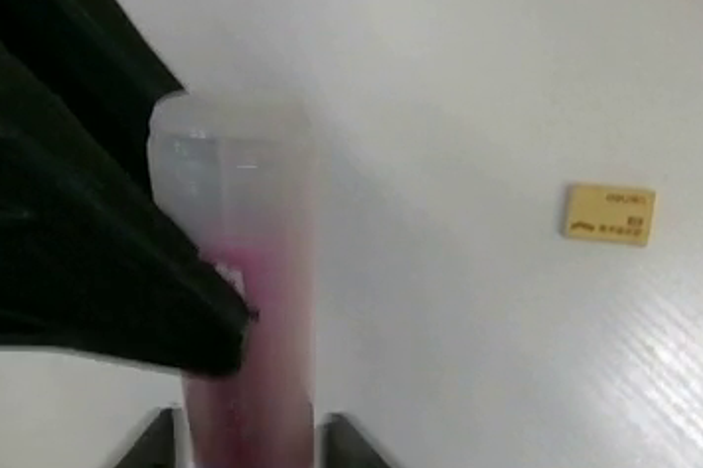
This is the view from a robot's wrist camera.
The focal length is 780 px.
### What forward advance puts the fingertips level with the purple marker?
Approx. 0.5 centimetres.

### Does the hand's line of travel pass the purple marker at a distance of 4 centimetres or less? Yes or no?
No.

